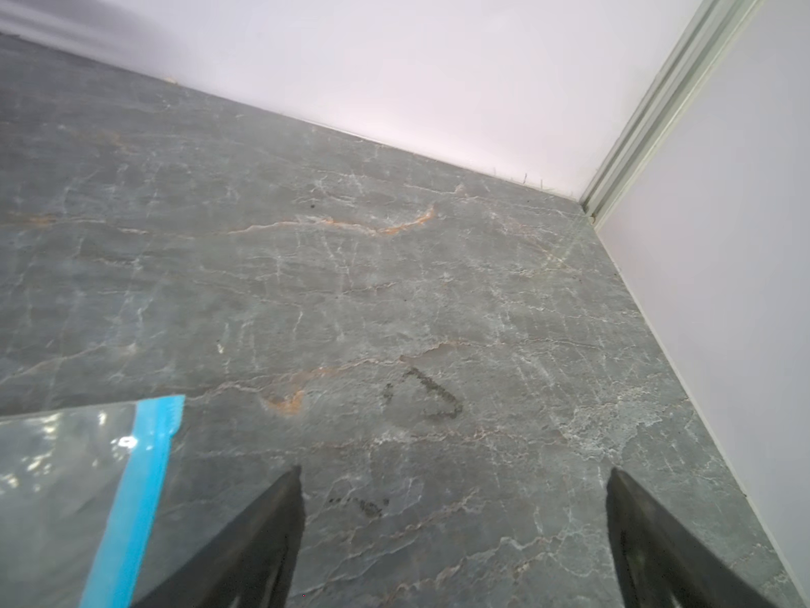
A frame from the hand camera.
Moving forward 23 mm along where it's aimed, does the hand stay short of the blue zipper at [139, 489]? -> No.
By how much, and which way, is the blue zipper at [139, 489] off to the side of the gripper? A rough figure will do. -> For the blue zipper at [139, 489]: 0.10 m left.
